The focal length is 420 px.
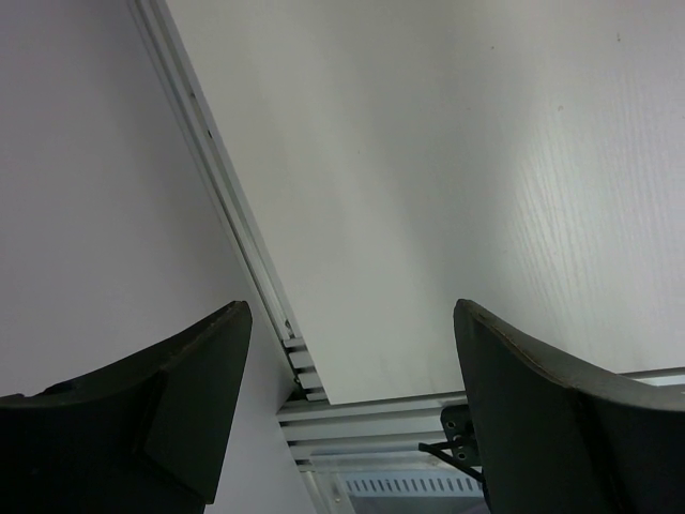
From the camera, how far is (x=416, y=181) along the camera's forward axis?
379 millimetres

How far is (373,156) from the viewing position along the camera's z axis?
1.263 ft

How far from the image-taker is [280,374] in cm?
55.2

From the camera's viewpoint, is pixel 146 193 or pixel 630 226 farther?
pixel 146 193

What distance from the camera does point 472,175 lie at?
1.183 feet

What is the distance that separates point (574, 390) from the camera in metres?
0.071

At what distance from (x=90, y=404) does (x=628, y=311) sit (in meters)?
0.403

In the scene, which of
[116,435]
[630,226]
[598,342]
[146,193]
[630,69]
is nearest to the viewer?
[116,435]

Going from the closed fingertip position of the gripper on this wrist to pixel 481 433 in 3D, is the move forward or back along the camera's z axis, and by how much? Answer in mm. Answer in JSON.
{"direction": "back", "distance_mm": 32}

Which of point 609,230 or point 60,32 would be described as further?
point 60,32

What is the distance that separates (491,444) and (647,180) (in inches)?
12.02

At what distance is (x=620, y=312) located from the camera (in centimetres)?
35.5

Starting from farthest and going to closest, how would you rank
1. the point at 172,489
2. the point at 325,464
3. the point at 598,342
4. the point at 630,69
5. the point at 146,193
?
the point at 325,464, the point at 146,193, the point at 598,342, the point at 630,69, the point at 172,489

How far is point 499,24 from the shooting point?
0.319 metres

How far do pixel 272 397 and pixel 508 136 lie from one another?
40.8 cm

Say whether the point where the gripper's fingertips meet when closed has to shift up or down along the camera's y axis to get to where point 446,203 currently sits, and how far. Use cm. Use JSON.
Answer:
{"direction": "up", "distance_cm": 6.7}

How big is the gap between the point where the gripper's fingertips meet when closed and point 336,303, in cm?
30.2

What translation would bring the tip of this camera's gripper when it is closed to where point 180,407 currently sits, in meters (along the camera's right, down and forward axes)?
(-0.037, 0.013, -0.059)

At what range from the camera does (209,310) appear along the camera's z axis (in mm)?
471

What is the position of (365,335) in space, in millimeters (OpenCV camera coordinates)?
(19, 84, 450)

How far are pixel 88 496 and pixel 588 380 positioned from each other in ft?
0.285

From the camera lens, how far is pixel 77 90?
38.5cm

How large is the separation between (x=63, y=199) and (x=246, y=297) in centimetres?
23.0

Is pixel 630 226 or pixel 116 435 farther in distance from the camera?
pixel 630 226

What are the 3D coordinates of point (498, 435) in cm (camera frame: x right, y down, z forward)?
(3.7, 4.4, 10.3)

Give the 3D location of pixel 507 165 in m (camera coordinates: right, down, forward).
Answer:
(0.134, -0.077, 0.349)

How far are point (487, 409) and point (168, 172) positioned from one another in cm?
44.4
